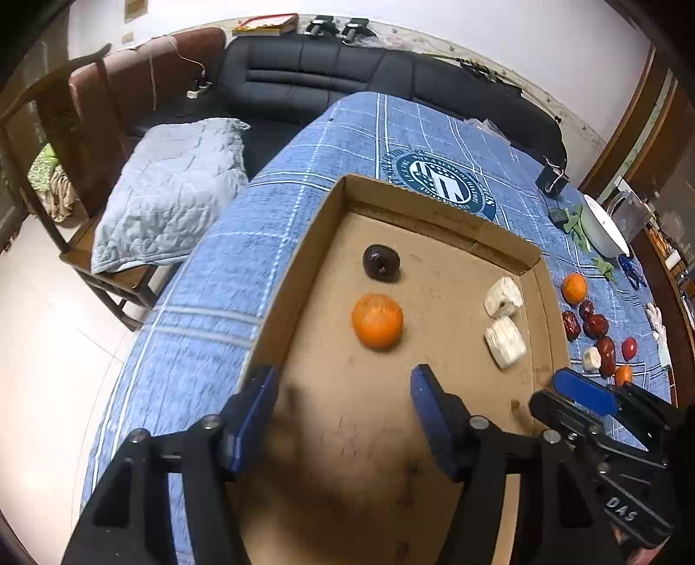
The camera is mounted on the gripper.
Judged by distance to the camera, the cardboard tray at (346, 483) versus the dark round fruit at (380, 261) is closer.
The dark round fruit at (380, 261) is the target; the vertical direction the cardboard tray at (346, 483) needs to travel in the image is up.
